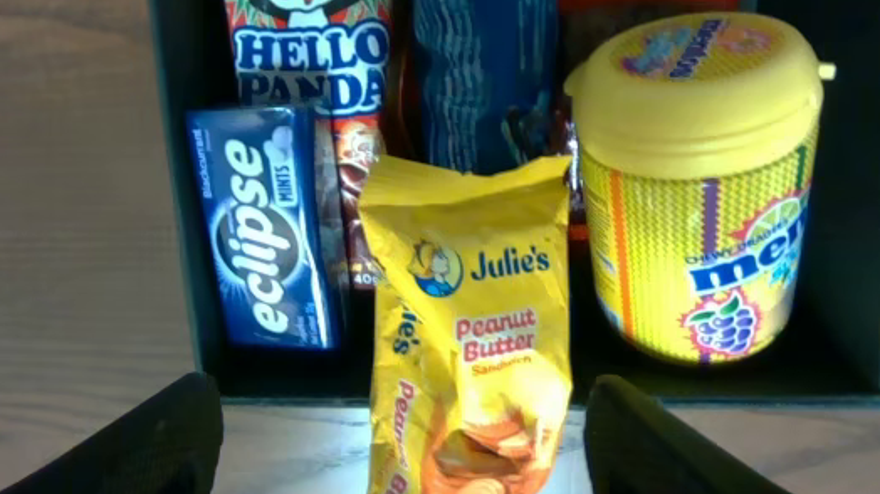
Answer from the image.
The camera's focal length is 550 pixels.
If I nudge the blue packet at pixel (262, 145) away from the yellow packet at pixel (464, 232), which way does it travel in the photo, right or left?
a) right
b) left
b) left
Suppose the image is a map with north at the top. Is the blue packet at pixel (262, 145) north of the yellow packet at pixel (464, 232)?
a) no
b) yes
b) yes
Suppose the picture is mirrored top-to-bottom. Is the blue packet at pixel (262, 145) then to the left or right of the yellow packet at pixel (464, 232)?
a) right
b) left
b) left
